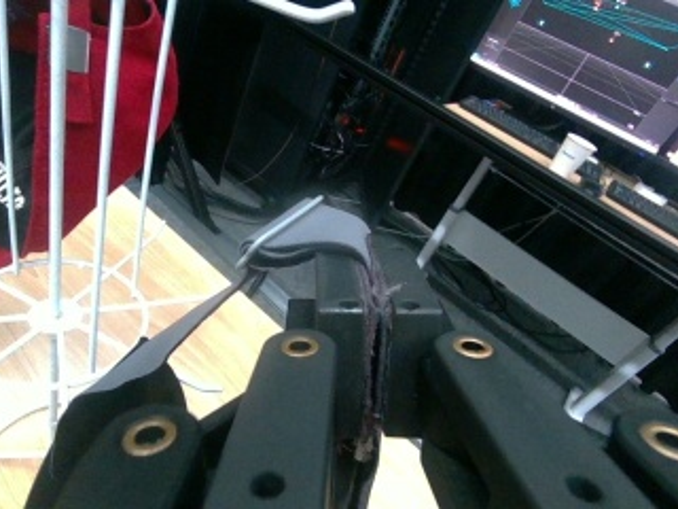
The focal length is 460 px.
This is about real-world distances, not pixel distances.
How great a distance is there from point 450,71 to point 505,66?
16.9cm

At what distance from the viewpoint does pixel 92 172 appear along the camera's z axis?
0.863 ft

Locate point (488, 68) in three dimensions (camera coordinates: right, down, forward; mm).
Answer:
(453, -564, 1422)

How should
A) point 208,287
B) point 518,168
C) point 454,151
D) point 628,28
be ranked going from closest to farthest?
point 208,287, point 518,168, point 628,28, point 454,151

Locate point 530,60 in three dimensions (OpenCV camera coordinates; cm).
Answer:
(55.9, -56.7, 137.2)

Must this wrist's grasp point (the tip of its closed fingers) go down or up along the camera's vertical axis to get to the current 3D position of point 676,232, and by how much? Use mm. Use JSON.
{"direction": "up", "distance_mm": 61}

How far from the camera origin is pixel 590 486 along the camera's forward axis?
0.049 m

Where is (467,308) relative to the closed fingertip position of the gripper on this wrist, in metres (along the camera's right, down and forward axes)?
(0.520, 0.215, 1.804)

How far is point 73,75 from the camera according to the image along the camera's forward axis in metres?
0.234

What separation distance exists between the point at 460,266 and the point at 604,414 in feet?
2.575

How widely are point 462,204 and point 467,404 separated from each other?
64.21 inches

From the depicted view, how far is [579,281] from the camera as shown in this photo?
1782mm

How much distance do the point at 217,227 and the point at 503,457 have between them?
1.692 m

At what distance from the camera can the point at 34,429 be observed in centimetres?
38.9

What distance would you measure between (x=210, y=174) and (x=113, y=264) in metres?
1.153

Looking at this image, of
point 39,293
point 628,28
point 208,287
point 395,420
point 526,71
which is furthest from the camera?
point 526,71

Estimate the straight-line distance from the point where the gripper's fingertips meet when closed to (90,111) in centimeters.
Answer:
20.4

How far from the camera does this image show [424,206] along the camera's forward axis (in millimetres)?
2204

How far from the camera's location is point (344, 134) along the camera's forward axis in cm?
198.9

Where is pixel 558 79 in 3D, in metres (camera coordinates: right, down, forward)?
(0.629, -0.503, 1.353)

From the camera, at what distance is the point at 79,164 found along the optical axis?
255 millimetres

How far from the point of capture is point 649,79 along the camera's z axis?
1.254m

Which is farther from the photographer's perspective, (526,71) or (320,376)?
(526,71)

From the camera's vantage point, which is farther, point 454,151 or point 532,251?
point 454,151

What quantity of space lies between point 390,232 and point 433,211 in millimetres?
252

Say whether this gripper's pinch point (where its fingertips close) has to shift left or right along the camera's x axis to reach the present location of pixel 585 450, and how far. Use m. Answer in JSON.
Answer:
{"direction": "right", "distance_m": 0.025}

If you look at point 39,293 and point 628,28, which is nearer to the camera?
point 39,293
